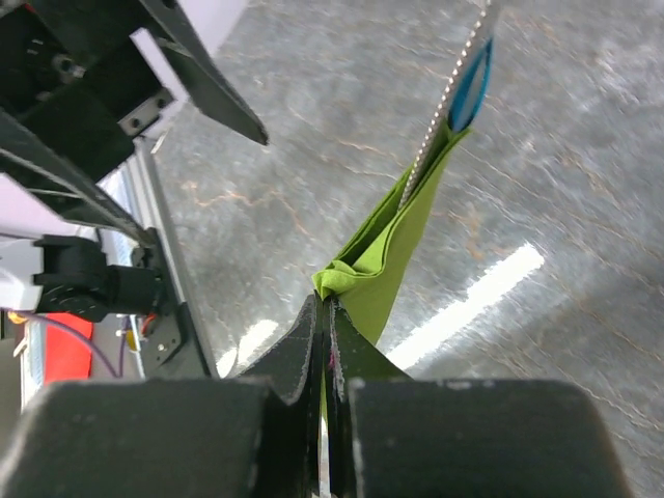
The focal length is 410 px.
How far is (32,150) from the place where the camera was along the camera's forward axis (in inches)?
6.92

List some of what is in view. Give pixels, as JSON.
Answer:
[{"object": "thin olive-green paper napkin", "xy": [403, 241]}]

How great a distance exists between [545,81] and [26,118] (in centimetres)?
31.3

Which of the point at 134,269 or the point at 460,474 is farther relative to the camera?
the point at 134,269

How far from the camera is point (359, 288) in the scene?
137 millimetres

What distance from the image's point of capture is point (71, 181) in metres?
0.178

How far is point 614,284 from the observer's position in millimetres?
232

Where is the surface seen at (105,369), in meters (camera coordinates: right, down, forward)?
(-0.344, 0.183, 0.615)

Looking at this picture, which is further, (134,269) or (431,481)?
(134,269)

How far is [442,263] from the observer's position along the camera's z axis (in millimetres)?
302

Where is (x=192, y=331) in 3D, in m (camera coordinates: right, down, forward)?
(-0.167, 0.099, 0.490)

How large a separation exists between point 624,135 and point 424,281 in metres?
0.156

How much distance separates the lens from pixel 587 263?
24.3 centimetres

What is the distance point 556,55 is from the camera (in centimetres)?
27.5

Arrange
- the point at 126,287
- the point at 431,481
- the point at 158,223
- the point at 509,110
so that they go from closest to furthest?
1. the point at 431,481
2. the point at 509,110
3. the point at 126,287
4. the point at 158,223

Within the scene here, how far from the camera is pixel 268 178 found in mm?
451

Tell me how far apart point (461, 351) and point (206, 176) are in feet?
1.292

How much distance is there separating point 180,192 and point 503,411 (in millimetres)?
593
